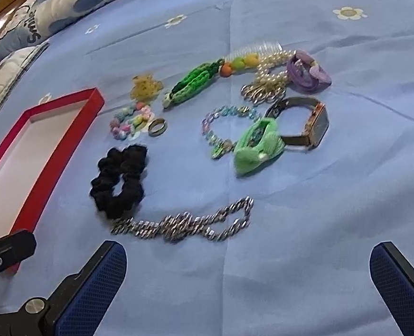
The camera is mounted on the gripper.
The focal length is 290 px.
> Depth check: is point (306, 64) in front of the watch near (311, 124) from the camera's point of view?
No
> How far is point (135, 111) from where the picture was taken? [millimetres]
I'd estimate 374 millimetres.
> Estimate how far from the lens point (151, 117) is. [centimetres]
Looks like 34.5 centimetres.
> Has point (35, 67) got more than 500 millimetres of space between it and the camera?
Yes
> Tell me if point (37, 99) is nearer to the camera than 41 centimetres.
No
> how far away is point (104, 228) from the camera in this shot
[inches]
10.1 inches from the camera.
